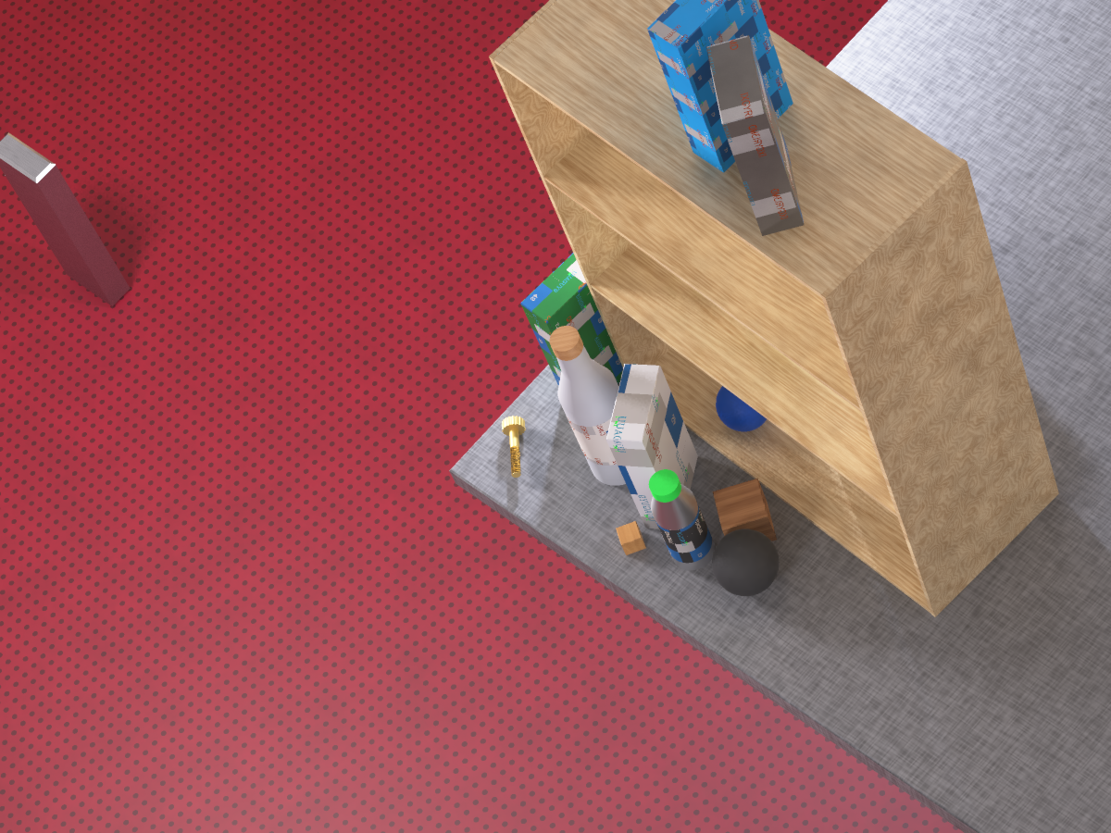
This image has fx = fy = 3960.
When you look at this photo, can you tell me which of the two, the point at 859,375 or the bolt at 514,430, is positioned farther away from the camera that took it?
bolt at 514,430
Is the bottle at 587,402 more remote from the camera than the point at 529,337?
Nope
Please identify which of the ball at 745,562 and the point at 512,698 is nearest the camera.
ball at 745,562
